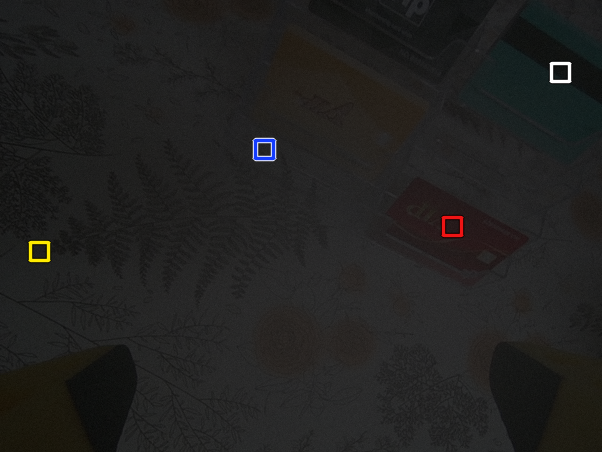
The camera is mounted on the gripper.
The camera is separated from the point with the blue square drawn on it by 243 mm.
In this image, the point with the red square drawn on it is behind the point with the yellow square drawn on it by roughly 40 mm.
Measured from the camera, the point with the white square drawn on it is 195 mm away.
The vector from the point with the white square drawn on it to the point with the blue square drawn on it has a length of 173 mm.
